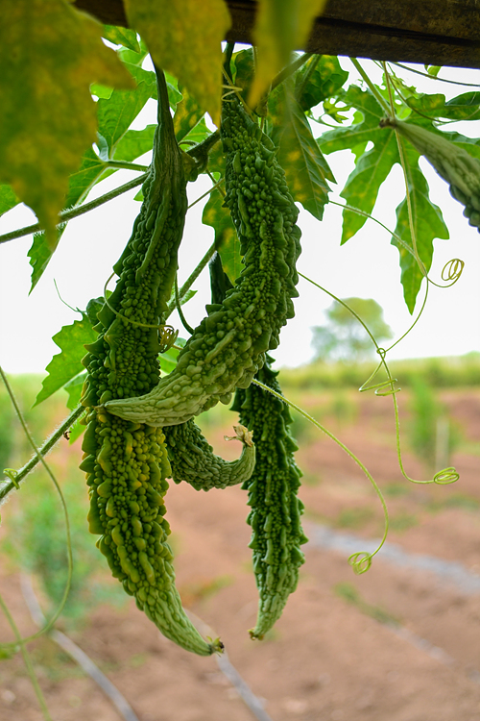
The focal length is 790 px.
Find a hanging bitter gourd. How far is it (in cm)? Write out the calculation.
Pixel: (133, 374)
Opposite edges: (138, 605), (157, 76)
Apparent span = sqrt((157 - 138)^2 + (605 - 76)^2) = 529 px
True span: about 21.1 cm
Depth = focal length * true span / apparent span = 790 * 21.1 / 529 = 31.5 cm
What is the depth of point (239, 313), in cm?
30.3
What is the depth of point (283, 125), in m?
0.38
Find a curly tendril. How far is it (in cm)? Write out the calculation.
Pixel: (391, 382)
Opposite edges: (420, 484), (427, 280)
Apparent span = sqrt((427 - 420)^2 + (484 - 280)^2) = 204 px
True span: about 10.4 cm
Depth = focal length * true span / apparent span = 790 * 10.4 / 204 = 40.3 cm
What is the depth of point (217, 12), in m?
0.24
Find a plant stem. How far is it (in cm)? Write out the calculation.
Pixel: (190, 280)
Opposite edges: (0, 497), (215, 247)
Apparent span = sqrt((215 - 0)^2 + (497 - 247)^2) = 330 px
True span: about 17.0 cm
Depth = focal length * true span / apparent span = 790 * 17.0 / 330 = 40.7 cm
